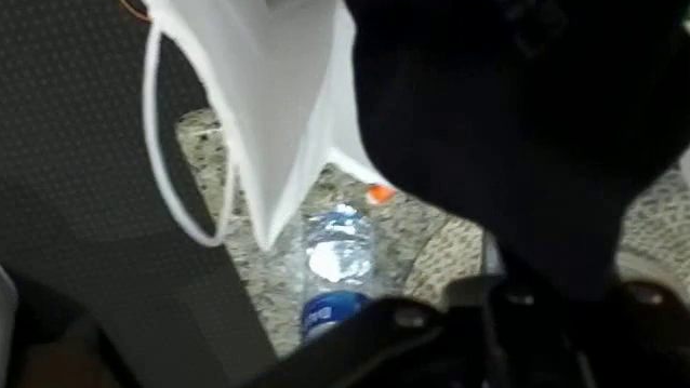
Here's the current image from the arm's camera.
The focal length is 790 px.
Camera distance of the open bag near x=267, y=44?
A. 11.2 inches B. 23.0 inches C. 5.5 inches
B
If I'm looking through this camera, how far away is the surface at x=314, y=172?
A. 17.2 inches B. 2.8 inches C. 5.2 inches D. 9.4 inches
A
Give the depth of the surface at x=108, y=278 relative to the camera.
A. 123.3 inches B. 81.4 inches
B
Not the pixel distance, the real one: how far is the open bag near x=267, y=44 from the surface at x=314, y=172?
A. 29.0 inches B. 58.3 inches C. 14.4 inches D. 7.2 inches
D
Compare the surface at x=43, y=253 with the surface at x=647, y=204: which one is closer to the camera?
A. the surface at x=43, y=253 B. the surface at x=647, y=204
B
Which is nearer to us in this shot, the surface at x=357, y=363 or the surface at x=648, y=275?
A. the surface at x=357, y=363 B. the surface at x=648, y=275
A
